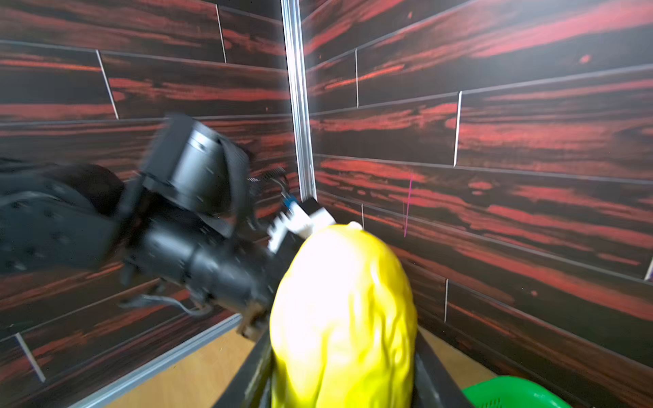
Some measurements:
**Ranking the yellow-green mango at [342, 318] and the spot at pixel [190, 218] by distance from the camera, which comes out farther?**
spot at pixel [190, 218]

